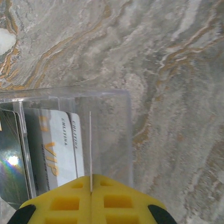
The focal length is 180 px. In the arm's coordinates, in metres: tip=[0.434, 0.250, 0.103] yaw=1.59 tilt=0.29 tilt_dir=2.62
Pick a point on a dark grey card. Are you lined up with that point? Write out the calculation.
Dark grey card: at (7, 154)
Spot straight below the gripper: (83, 161)
Gap right in the image ~ -0.054 m
Gap up in the image ~ -0.005 m, ignoring height (the point only appears above the landing spot because of the viewpoint)
Image right, in the arm's axes = (cos(yaw), sin(yaw)) = (cos(1.59), sin(1.59)) = (-0.019, 1.000)
Image up, in the arm's axes = (-sin(yaw), cos(yaw)) = (-1.000, -0.019)
Move = gap right * image right + gap up * image up = -0.054 * (-0.019, 1.000) + (-0.005) * (-1.000, -0.019) = (0.006, -0.054) m
Goal = tip + move = (0.434, 0.250) + (0.006, -0.054) = (0.440, 0.196) m
Length of the move = sqrt(0.006**2 + (-0.054)**2) = 0.054 m
Lined up (within 0.02 m)? 0.054 >= 0.02, so no
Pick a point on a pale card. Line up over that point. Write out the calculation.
Pale card: at (56, 161)
Spot straight below the gripper: (83, 161)
Gap right in the image ~ -0.017 m
Gap up in the image ~ -0.006 m
Image right, in the arm's axes = (cos(yaw), sin(yaw)) = (cos(1.59), sin(1.59)) = (-0.019, 1.000)
Image up, in the arm's axes = (-sin(yaw), cos(yaw)) = (-1.000, -0.019)
Move = gap right * image right + gap up * image up = -0.017 * (-0.019, 1.000) + (-0.006) * (-1.000, -0.019) = (0.006, -0.017) m
Goal = tip + move = (0.434, 0.250) + (0.006, -0.017) = (0.440, 0.233) m
Length of the move = sqrt(0.006**2 + (-0.017)**2) = 0.018 m
Lined up before moving (within 0.02 m)? 0.018 < 0.02, so yes
